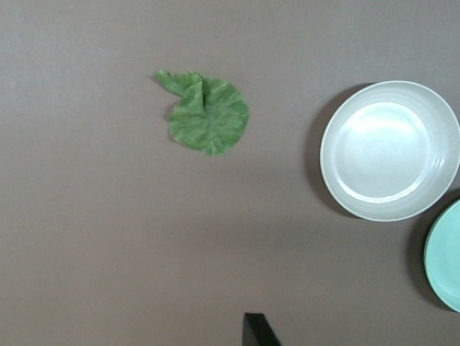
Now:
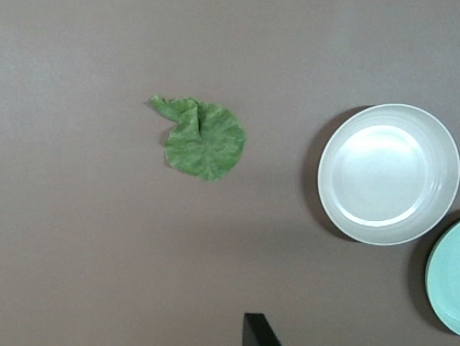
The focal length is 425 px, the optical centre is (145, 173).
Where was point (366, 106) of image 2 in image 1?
[370, 83]
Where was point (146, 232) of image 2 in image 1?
[150, 206]
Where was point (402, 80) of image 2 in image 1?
[407, 57]
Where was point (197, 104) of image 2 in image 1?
[202, 79]
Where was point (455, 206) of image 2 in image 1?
[455, 183]
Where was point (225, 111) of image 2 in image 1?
[230, 86]
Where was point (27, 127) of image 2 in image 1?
[33, 100]
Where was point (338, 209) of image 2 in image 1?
[340, 186]
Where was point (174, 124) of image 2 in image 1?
[178, 98]
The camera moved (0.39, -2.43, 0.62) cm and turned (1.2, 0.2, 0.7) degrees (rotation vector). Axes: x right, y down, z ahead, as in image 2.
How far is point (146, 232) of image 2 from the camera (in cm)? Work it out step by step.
Same point in image 1: (150, 206)
Lens distortion: small
Corrected for the turn = (150, 206) rotated by (-1.2, -0.2, -0.7) degrees = (149, 215)
Parallax in y = 215 - 232 = -17 px
Pixels from centre = 215 - 173 = 42 px
Depth = (focal length · move down - pixels from centre · move ahead) / parallax = (425 · (-2.43) - 42 · 0.62) / (-17) = (-1032.75 - 26.04) / (-17) = -1058.79 / (-17) = 62.3 cm
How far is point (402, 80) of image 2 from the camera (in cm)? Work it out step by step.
Same point in image 1: (407, 57)
Lens distortion: small
Corrected for the turn = (407, 57) rotated by (-1.2, -0.2, -0.7) degrees = (402, 64)
Parallax in y = 64 - 80 = -16 px
Pixels from centre = 64 - 173 = -109 px
Depth = (focal length · move down - pixels from centre · move ahead) / parallax = (425 · (-2.43) - (-109) · 0.62) / (-16) = (-1032.75 - (-67.58)) / (-16) = -965.17 / (-16) = 60.3 cm
